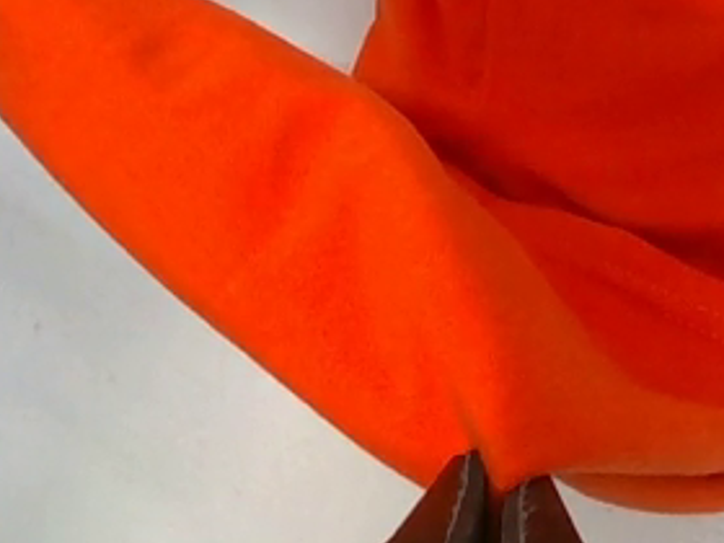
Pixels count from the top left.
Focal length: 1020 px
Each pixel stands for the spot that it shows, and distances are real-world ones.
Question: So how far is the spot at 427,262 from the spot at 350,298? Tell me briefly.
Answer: Approximately 0.017 metres.

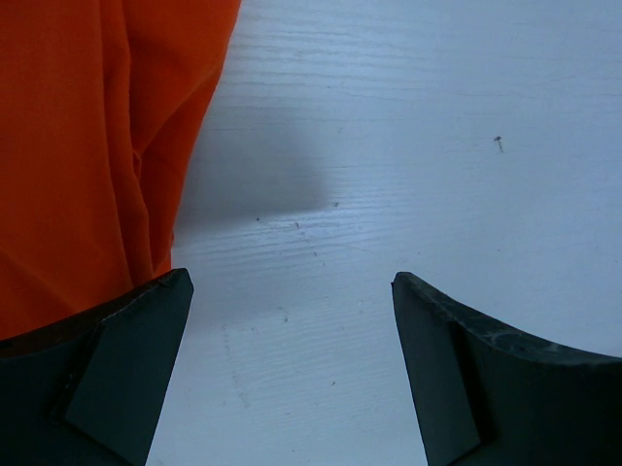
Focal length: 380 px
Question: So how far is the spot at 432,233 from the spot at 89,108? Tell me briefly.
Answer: Approximately 0.166 metres.

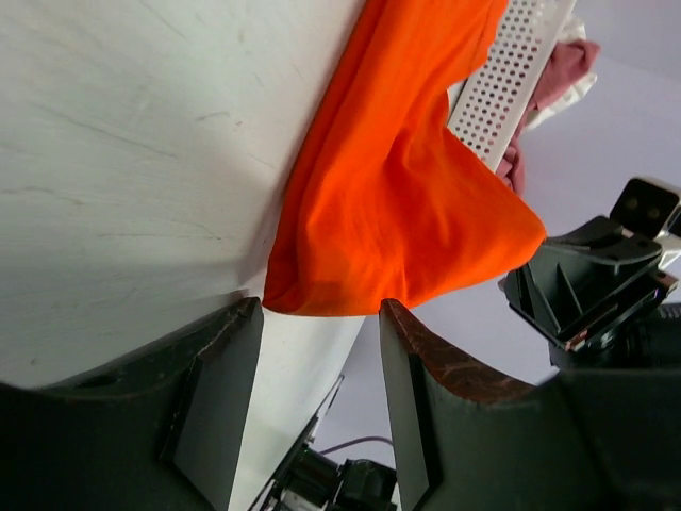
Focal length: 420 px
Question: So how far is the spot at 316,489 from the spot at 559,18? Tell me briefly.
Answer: Approximately 0.690 metres.

